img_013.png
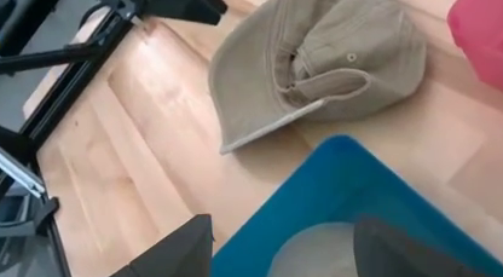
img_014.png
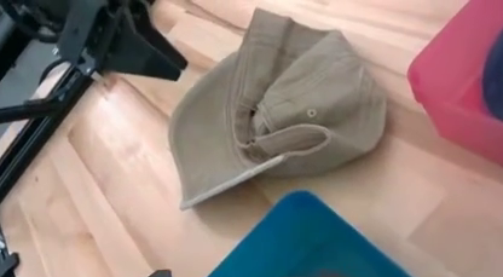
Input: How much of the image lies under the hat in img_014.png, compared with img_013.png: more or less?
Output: less
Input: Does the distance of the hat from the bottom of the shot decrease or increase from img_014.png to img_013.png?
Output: increase
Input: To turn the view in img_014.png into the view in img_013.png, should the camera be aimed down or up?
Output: down
